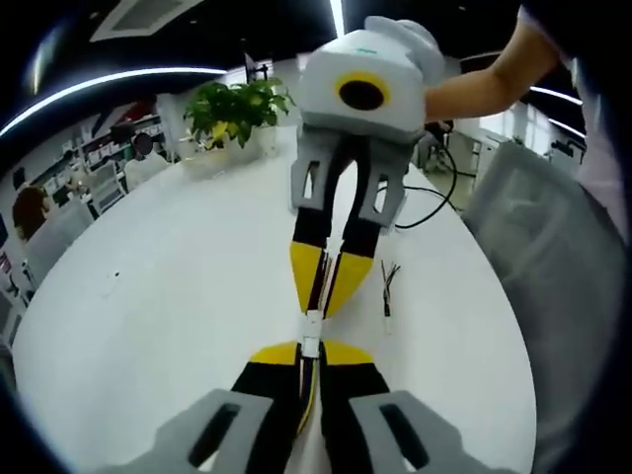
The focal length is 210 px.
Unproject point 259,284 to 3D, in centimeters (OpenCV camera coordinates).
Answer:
(-6.2, 4.7, 22.4)

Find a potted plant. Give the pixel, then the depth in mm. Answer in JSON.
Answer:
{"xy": [237, 109], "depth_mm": 506}

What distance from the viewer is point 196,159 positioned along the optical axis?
56.5cm

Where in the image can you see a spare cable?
(386, 291)

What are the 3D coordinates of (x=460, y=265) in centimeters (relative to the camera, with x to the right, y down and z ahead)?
(18.9, 2.9, 22.2)

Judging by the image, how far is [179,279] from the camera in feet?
0.765

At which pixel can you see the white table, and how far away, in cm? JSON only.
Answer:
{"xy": [178, 296], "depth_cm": 21.0}

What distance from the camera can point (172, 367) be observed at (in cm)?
13.7

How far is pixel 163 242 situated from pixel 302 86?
1.167 ft

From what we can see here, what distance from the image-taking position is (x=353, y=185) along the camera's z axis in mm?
430

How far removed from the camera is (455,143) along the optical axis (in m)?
2.491

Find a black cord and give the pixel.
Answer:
[444, 202]

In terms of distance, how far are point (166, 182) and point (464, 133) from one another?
12.108 ft

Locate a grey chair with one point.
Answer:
[553,257]

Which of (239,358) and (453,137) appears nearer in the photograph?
(239,358)

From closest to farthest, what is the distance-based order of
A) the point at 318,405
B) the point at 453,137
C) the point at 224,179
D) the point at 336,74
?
the point at 336,74 → the point at 318,405 → the point at 224,179 → the point at 453,137

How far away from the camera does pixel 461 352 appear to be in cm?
13.6

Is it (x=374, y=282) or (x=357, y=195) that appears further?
(x=374, y=282)

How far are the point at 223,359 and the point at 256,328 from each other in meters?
0.045

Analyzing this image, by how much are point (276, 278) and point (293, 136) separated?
103.7 centimetres

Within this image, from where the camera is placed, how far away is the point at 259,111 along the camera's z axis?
543 millimetres

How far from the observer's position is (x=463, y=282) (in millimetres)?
199
